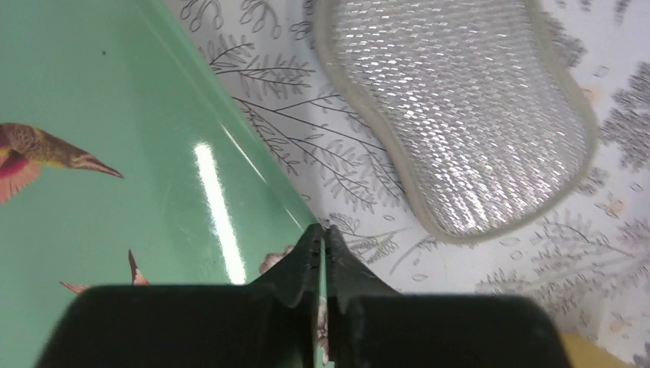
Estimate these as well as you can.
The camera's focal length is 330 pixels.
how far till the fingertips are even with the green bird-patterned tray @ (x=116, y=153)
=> approx. 2.3 cm
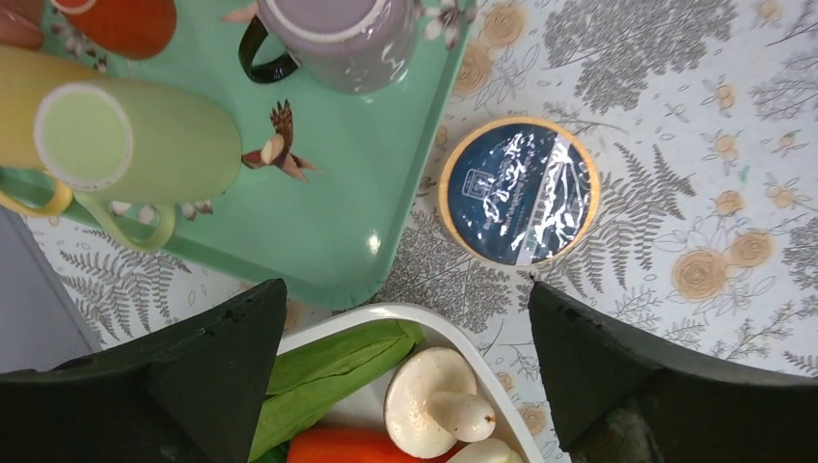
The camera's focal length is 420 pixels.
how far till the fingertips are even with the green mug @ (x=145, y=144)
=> approx. 10.3 cm
